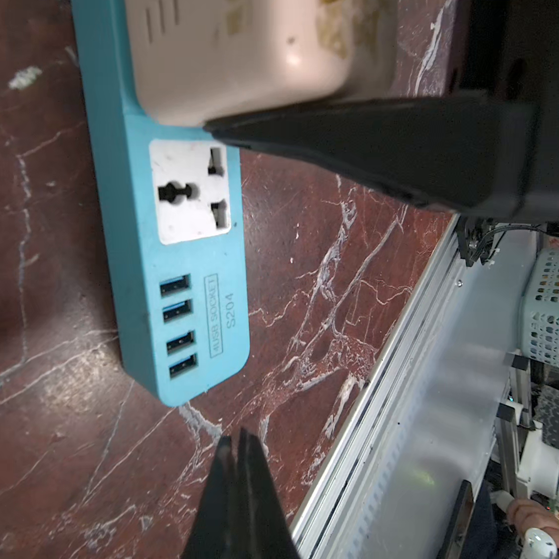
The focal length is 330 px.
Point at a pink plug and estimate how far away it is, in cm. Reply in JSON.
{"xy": [251, 38], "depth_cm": 6.6}
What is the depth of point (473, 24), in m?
0.068
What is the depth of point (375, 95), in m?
0.091
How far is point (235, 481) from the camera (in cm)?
7.6
